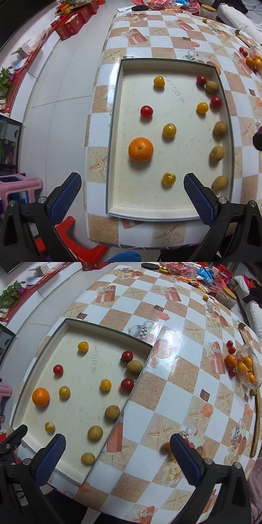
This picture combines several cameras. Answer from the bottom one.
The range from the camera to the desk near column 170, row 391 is 24cm.
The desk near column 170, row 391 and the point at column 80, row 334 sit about 23cm from each other.
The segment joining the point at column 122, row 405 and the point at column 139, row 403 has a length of 3cm.
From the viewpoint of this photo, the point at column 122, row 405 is 23cm away.
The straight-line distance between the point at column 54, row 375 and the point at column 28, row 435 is 16cm.
